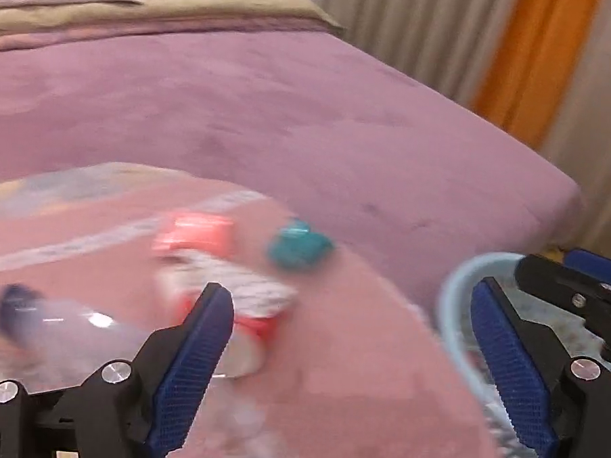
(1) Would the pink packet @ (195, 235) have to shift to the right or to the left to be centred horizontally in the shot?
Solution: right
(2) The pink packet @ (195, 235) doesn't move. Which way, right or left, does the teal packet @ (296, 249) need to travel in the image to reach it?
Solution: left
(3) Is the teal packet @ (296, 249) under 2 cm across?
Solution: no
